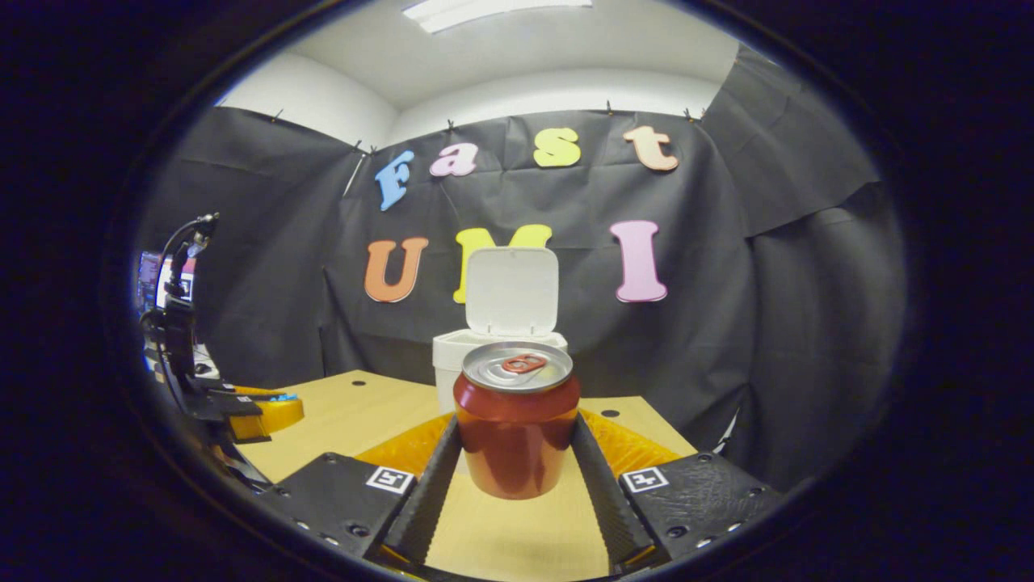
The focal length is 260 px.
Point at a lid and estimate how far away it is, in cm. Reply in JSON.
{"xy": [511, 272], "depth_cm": 52.4}
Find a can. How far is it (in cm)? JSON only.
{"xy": [514, 389], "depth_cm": 9.9}
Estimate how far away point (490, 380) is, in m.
0.103
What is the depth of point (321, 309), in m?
0.952
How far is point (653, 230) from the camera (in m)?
0.750
